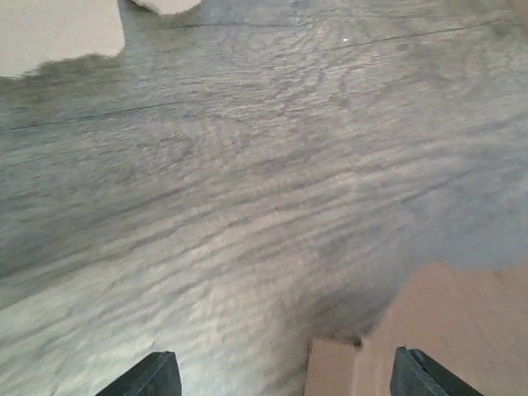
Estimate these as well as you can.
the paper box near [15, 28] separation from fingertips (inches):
8
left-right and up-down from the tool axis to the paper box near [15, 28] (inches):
left by 5; up by 3
